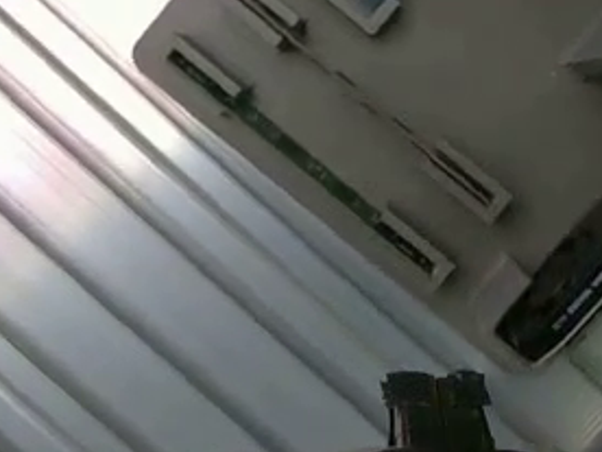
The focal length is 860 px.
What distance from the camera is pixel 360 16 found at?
33.8 centimetres

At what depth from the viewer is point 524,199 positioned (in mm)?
352

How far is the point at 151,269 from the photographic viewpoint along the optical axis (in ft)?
1.252

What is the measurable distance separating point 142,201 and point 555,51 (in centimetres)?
18.6

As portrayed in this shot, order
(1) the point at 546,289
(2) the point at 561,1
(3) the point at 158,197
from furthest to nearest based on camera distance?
(3) the point at 158,197 → (2) the point at 561,1 → (1) the point at 546,289

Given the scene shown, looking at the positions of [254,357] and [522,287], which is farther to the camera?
[254,357]

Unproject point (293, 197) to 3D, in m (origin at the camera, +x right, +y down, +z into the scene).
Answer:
(-0.003, -0.012, 0.363)

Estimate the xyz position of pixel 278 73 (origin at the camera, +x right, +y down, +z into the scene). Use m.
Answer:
(-0.009, -0.064, 0.356)

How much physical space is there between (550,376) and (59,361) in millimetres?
213

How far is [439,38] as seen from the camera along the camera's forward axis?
1.137 ft

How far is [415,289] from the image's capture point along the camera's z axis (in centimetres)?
36.3

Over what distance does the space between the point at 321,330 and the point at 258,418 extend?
0.047 meters

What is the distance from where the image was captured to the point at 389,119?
0.348m

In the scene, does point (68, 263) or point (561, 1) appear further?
point (68, 263)

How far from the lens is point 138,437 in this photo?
0.392 meters

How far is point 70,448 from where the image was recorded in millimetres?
396

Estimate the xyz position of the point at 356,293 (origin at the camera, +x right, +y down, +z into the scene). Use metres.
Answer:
(0.025, 0.029, 0.375)

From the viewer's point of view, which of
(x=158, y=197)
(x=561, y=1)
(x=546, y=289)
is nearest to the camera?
(x=546, y=289)

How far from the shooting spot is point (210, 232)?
37.7 centimetres

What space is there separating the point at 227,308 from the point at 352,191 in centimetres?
7.6

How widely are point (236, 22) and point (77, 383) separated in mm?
170

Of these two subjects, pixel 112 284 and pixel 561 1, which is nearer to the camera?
pixel 561 1

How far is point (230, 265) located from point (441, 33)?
134mm
